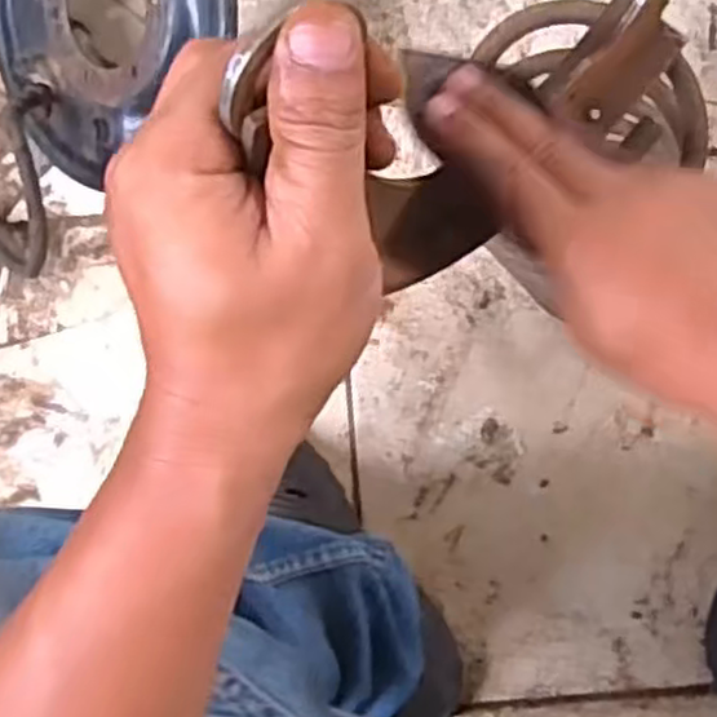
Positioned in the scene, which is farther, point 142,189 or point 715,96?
point 715,96

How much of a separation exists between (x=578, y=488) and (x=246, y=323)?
53.6cm

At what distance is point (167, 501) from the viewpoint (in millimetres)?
250

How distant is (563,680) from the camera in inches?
27.90

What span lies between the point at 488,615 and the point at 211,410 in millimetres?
527

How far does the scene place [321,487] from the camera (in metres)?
0.73

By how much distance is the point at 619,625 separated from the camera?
0.70 meters

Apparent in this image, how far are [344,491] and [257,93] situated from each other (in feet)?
1.78

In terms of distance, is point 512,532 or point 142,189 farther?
point 512,532

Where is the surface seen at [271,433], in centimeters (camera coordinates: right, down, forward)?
(-2.1, 1.8, 24.7)

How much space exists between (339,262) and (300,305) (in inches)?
0.54

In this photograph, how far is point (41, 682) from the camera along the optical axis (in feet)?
0.84

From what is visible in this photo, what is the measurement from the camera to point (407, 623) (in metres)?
0.63

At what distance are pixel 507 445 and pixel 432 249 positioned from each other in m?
0.39

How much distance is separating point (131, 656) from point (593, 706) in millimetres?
535

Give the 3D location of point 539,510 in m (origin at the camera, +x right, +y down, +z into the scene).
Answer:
(0.141, 0.116, 0.716)

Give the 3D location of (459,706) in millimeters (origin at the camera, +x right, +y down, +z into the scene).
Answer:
(79, 255, 717)

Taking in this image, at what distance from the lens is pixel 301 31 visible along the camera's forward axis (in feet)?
0.67

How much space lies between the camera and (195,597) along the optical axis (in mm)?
257

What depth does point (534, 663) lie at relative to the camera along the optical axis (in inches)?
28.19
